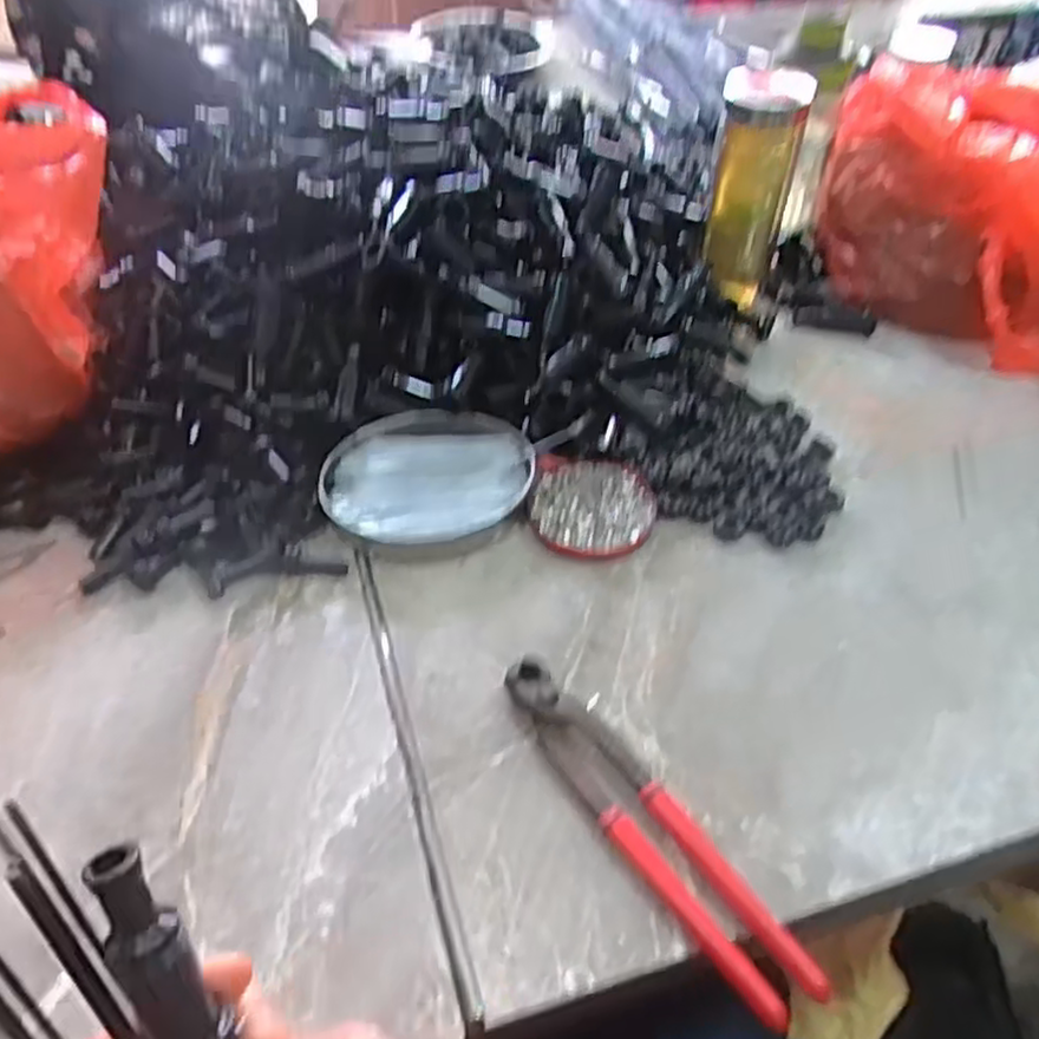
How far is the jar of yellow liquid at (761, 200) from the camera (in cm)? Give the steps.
Edge pixels: (784, 68), (724, 298)
Real size parallel to the image plane ≈ 18.7 cm
Size in pixels = √((784 - 724)² + (298 - 68)²) = 238 px
Focal length ≈ 830 px
Distance = focal length · real size / size in pixels = 830 · 18.7 / 238 = 65.2 cm
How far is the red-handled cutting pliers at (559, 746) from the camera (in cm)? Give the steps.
Edge pixels: (524, 656), (818, 1001)
Real size parallel to the image plane ≈ 21.9 cm
Size in pixels = √((818 - 524)² + (1001 - 656)²) = 453 px
Distance = focal length · real size / size in pixels = 830 · 21.9 / 453 = 40.1 cm
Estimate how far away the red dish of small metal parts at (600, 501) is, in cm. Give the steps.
Edge pixels: (529, 507), (656, 507)
Real size parallel to the image plane ≈ 8.4 cm
Size in pixels = 656 - 529 = 127 px
Distance = focal length · real size / size in pixels = 830 · 8.4 / 127 = 54.9 cm
